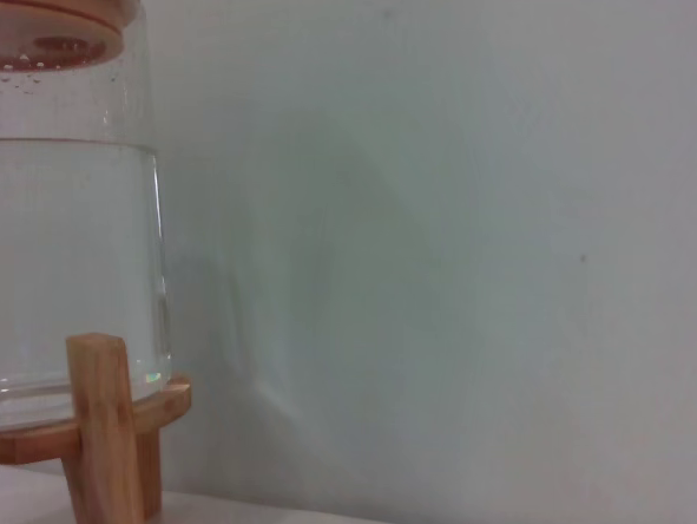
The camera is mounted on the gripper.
- i need the depth for the stand leg seen at (104, 436)
I need it in centimetres. Return JSON.
- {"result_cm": 31.2}
- Measure how much further back the spot at pixel (619, 493) is relative to the jar seen at (59, 217). I need it in centimetres. Return JSON.
- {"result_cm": 5.8}
- what is distance of the spot at pixel (105, 368) to the camera
I need it in centimetres. Return JSON.
- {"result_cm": 30.8}
- What is the direct line distance between the spot at pixel (182, 470) and the spot at pixel (1, 347) in centimetres? Return JSON.
- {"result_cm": 23.6}
